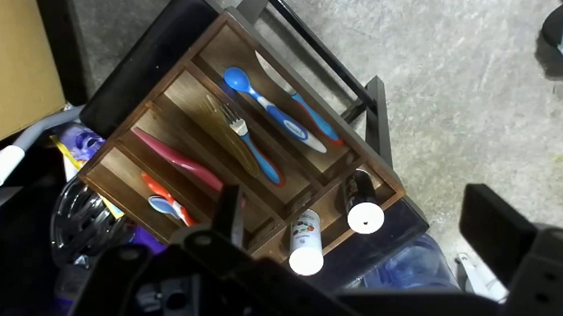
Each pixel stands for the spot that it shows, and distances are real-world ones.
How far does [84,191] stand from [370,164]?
751 millimetres

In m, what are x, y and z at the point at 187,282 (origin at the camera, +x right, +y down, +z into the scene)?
(-0.026, 0.035, 0.114)

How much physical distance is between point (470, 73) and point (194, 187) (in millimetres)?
903

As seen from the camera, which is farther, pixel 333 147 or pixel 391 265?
pixel 391 265

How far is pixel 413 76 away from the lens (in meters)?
1.153

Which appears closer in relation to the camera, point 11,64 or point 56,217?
point 11,64

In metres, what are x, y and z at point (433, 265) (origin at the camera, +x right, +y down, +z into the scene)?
(0.435, 0.309, 1.187)

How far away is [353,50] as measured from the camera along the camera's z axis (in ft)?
3.760

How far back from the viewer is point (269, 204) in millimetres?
542

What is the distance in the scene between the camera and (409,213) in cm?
56.1

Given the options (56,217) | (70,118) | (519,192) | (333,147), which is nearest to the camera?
(333,147)

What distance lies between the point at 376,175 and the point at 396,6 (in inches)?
29.30

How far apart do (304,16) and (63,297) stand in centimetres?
93.4

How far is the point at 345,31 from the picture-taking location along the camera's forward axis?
3.701 ft

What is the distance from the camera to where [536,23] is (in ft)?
3.513

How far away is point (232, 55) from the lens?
467mm

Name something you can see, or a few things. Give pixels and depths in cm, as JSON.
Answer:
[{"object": "dark wooden chair", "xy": [148, 62], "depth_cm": 49.4}, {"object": "fork", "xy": [262, 159], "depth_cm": 52.4}, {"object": "blue-bowled spoon", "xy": [293, 127], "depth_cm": 49.8}, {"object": "partitioned cutlery tray", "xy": [333, 211], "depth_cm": 55.5}, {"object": "dark-sided can", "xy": [361, 202], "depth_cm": 47.0}, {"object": "white-sided canister", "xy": [305, 241], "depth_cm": 51.3}]

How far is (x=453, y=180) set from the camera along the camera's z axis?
4.180ft
